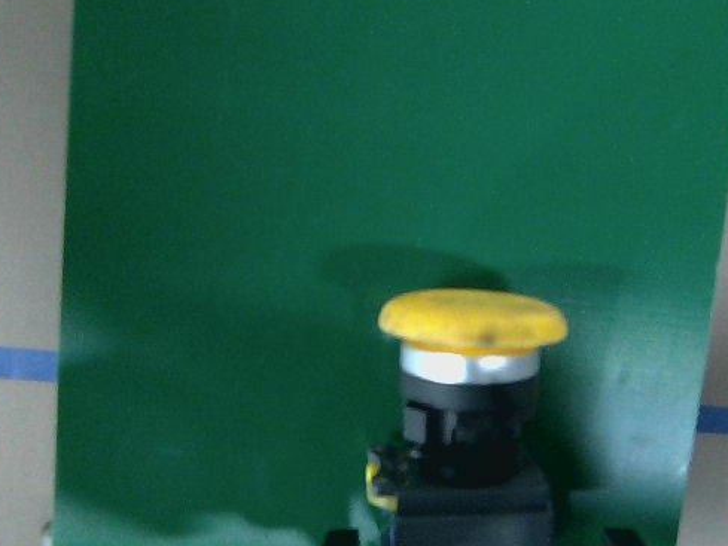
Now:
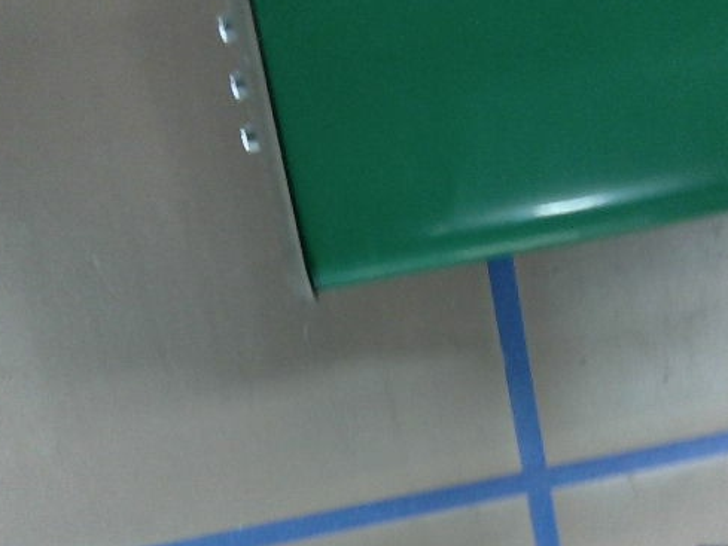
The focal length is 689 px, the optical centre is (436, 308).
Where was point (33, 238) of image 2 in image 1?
out of view
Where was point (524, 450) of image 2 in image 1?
out of view
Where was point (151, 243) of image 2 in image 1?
out of view
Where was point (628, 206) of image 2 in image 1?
out of view
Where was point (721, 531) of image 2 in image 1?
out of view
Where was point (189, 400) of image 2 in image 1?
out of view
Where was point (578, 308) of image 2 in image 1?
out of view
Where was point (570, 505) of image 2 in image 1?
out of view
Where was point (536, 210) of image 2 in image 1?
out of view
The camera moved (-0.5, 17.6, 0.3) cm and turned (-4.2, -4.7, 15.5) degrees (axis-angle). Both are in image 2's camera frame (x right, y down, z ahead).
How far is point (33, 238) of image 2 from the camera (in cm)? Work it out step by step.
In image 1: out of view, so can't triangulate
Depth: about 24.2 cm
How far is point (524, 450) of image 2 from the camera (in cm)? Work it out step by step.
In image 1: out of view, so can't triangulate
Depth: about 27.2 cm
